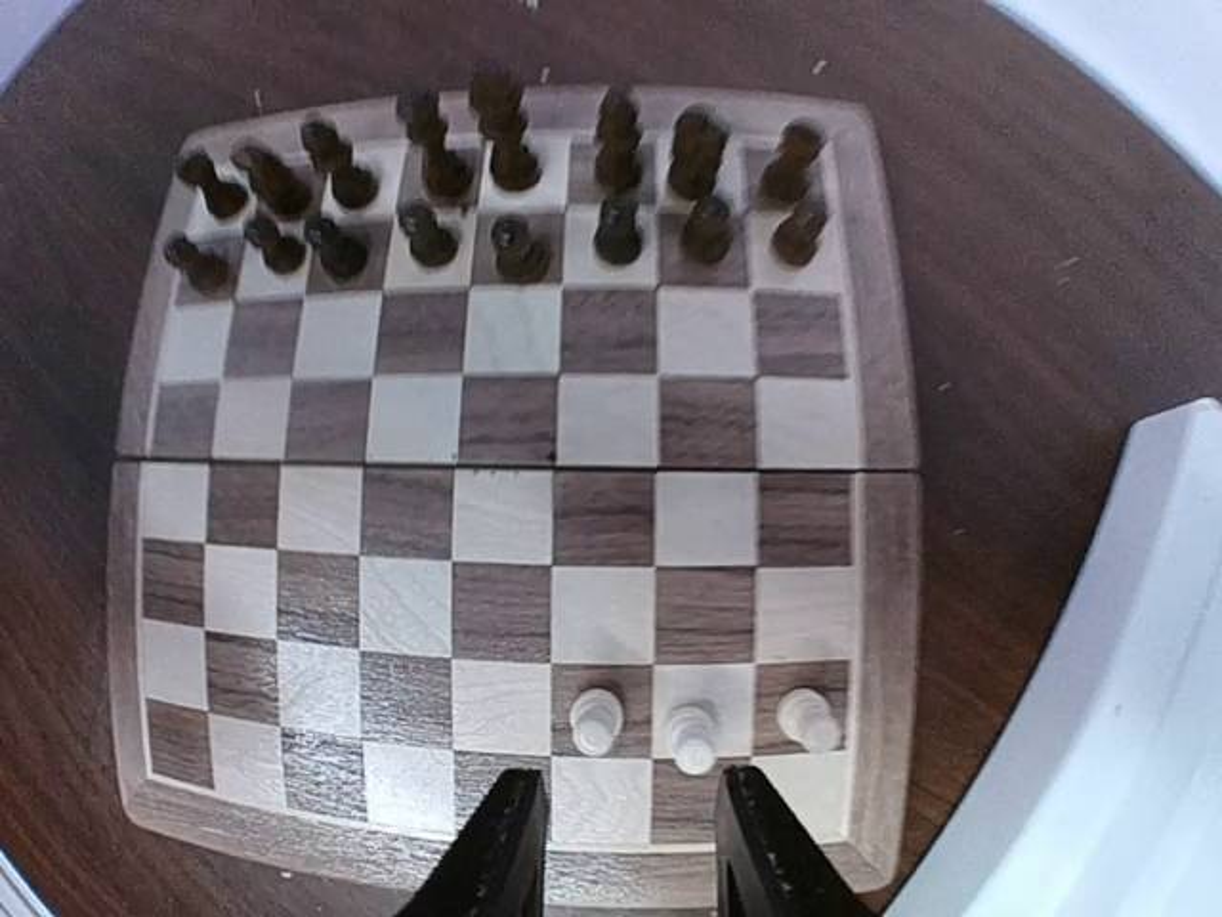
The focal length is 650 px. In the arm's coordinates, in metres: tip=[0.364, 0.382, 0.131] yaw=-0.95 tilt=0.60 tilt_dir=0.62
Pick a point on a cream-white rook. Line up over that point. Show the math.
Cream-white rook: at (804, 715)
Spot straight below the gripper: (632, 696)
Gap right in the picture ≈ 0.049 m
Gap up in the picture ≈ -0.005 m
Picture right, in the arm's axes = (cos(yaw), sin(yaw)) = (cos(-0.95), sin(-0.95)) = (0.582, -0.813)
Picture up, in the arm's axes = (-sin(yaw), cos(yaw)) = (0.813, 0.582)
Move = gap right × picture right + gap up × picture up = 0.049 × (0.582, -0.813) + (-0.005) × (0.813, 0.582) = (0.024, -0.043) m
Goal = tip + move = (0.364, 0.382) + (0.024, -0.043) = (0.388, 0.339) m
Distance to move = √(0.024² + (-0.043)²) = 0.049 m
Lined up already (within 0.02 m)? 0.049 ≥ 0.02, so no
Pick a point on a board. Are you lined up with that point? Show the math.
Board: at (430, 505)
Spot straight below the gripper: (632, 696)
Gap right in the picture ≈ -0.060 m
Gap up in the picture ≈ 0.059 m
Picture right, in the arm's axes = (cos(yaw), sin(yaw)) = (cos(-0.95), sin(-0.95)) = (0.582, -0.813)
Picture up, in the arm's axes = (-sin(yaw), cos(yaw)) = (0.813, 0.582)
Move = gap right × picture right + gap up × picture up = -0.060 × (0.582, -0.813) + 0.059 × (0.813, 0.582) = (0.013, 0.083) m
Goal = tip + move = (0.364, 0.382) + (0.013, 0.083) = (0.377, 0.465) m
Distance to move = √(0.013² + 0.083²) = 0.084 m
Lined up (within 0.02 m)? 0.084 ≥ 0.02, so no
